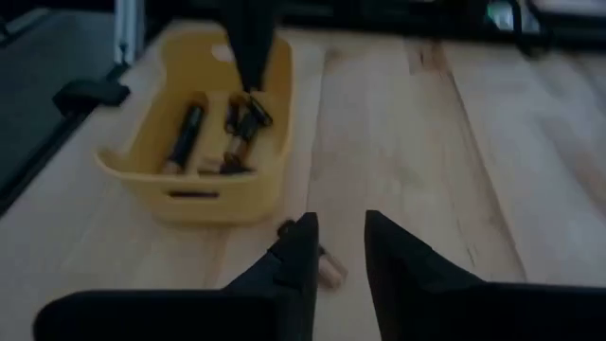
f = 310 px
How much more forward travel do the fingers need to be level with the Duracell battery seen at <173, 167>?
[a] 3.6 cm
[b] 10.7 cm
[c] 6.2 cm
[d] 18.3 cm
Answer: b
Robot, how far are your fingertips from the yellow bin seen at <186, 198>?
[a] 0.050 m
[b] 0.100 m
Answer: b
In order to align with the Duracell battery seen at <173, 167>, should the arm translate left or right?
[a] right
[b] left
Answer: b
